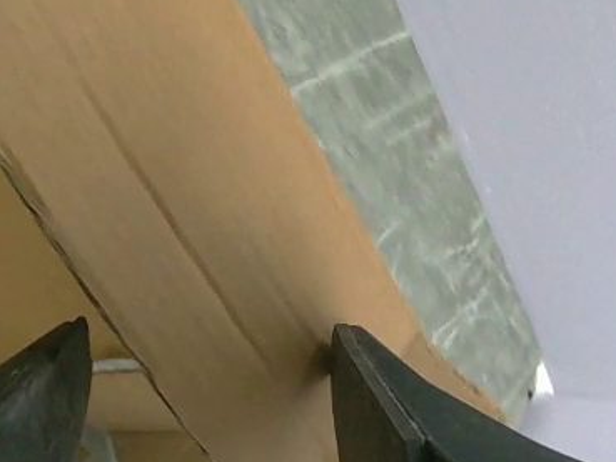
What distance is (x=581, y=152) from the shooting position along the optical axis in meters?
0.519

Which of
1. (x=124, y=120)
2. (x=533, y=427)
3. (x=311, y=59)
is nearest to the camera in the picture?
(x=124, y=120)

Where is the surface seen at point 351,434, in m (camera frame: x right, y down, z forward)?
(0.007, 0.033, 0.118)

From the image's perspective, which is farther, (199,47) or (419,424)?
(199,47)

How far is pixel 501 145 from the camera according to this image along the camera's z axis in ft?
1.790

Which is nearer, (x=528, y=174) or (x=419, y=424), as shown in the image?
(x=419, y=424)

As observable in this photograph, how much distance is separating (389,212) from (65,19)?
38.8 cm

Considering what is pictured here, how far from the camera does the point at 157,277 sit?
0.394 ft

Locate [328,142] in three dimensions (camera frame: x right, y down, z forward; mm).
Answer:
(11, -52, 437)

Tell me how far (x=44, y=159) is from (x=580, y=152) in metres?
0.474

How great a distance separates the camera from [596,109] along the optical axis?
1.615 feet

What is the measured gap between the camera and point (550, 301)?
62.5cm

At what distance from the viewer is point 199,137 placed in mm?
130

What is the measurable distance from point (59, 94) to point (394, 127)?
40.1 centimetres

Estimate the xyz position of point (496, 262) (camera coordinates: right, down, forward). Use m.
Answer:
(0.150, 0.026, 0.600)

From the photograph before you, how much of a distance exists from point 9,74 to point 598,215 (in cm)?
51.2

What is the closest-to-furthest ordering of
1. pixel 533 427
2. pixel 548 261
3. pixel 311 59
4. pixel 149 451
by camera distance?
pixel 149 451 → pixel 311 59 → pixel 548 261 → pixel 533 427

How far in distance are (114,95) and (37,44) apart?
1.5cm

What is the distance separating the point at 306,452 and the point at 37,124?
86 millimetres

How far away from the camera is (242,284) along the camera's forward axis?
13.6 centimetres

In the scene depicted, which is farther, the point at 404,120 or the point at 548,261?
the point at 548,261

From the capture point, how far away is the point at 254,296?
13.8cm

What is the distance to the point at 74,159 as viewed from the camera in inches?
4.27
